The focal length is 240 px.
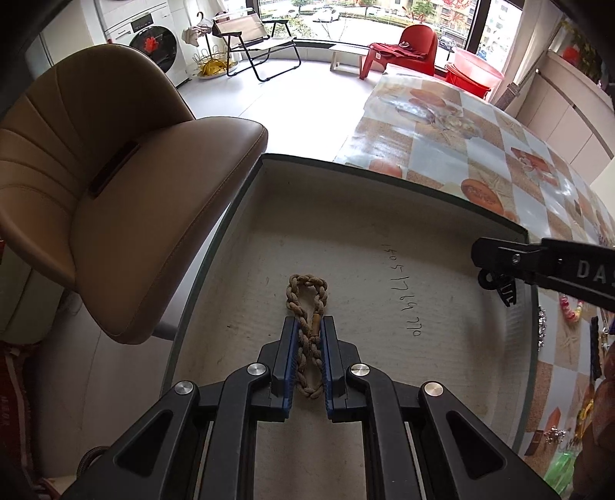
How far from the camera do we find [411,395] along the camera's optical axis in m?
0.064

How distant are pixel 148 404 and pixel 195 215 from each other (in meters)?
0.734

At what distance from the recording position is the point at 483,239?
0.385 ft

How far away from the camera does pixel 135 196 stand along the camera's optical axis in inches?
13.35

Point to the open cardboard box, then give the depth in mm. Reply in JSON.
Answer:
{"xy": [384, 238], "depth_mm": 155}

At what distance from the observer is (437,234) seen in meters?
0.155

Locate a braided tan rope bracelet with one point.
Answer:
(306, 335)

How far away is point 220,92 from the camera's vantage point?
4.223ft

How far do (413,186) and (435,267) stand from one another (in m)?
0.056

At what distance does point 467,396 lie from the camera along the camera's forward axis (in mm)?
112

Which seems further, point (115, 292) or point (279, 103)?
point (279, 103)

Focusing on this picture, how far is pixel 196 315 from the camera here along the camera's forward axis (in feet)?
0.362

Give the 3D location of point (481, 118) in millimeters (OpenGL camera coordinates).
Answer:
(254, 213, -233)

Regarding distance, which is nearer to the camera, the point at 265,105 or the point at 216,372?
the point at 216,372

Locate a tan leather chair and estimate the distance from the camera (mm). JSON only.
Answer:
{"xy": [115, 184], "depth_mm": 360}

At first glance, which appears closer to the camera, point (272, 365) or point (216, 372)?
point (272, 365)

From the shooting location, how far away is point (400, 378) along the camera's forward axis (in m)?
0.120

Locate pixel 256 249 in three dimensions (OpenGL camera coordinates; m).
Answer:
(-0.035, 0.009, -0.154)

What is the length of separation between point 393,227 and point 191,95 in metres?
1.985

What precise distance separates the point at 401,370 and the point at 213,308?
11.5cm
